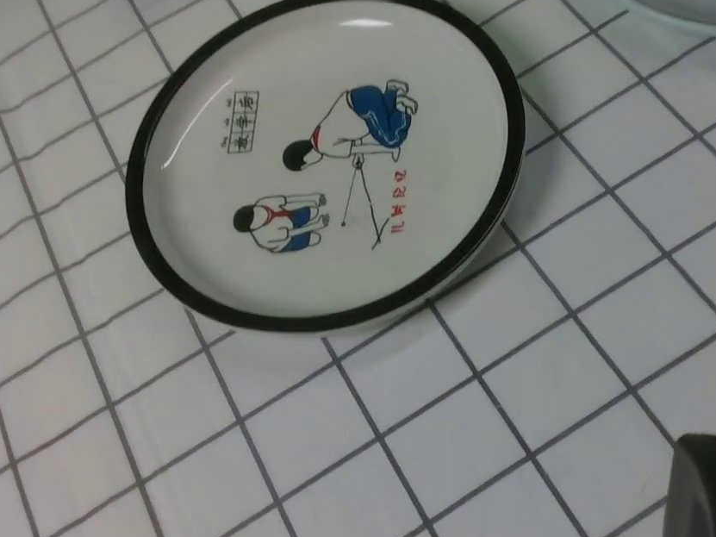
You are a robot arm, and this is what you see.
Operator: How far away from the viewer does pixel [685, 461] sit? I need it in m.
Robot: 0.104 meters
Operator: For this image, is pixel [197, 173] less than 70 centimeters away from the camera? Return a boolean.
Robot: true
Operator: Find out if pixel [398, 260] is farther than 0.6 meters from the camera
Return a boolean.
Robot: false
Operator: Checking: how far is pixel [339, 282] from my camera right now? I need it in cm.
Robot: 34.5 centimeters
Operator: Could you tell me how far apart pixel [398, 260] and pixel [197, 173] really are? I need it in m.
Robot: 0.115 meters
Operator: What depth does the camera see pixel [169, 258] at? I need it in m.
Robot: 0.355 meters
